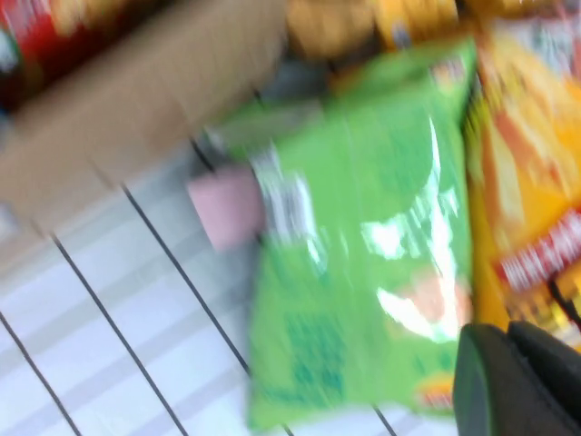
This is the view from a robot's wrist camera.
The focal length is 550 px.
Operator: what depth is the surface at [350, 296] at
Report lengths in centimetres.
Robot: 25.8 centimetres
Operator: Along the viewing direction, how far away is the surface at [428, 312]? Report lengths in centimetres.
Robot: 25.7 centimetres
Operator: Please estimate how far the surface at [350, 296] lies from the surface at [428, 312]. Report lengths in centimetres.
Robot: 3.7 centimetres
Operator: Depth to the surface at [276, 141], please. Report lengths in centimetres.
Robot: 24.7 centimetres
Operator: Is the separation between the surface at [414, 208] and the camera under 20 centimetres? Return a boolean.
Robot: false
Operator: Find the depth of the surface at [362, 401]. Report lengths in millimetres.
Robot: 275 millimetres
